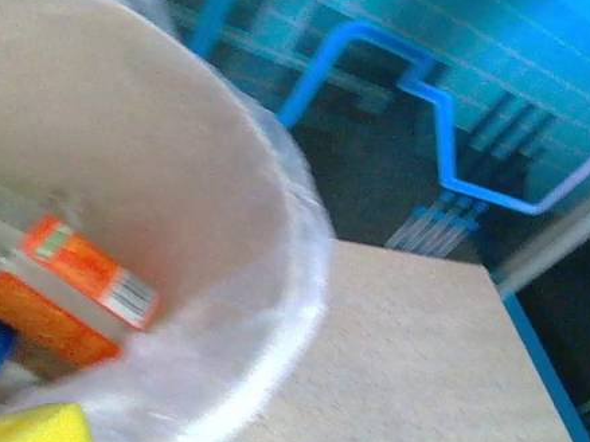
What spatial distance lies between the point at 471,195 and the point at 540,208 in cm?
15.2

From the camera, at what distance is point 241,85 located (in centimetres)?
52.4

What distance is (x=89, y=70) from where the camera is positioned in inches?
12.12

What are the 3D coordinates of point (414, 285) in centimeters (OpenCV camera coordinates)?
(18.0, 9.7, 77.1)

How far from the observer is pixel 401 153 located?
644mm

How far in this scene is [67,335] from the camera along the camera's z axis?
27.4 centimetres

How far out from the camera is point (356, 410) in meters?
0.57

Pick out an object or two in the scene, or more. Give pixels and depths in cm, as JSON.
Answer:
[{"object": "bin", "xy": [198, 148], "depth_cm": 30.6}, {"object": "orange-labelled bottle", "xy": [70, 300], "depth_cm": 27.2}]

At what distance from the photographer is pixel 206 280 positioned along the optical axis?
28.5 centimetres

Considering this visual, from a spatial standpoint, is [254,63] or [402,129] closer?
[254,63]

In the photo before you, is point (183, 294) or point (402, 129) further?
point (402, 129)

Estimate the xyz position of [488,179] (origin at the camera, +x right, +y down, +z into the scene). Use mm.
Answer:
(273, -59, 720)

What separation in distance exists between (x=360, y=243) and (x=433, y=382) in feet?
0.74

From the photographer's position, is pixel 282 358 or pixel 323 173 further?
pixel 323 173

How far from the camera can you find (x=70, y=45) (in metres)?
0.30

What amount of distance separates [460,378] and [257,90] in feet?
1.50

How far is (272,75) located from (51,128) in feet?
0.80

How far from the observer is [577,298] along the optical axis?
0.81 metres
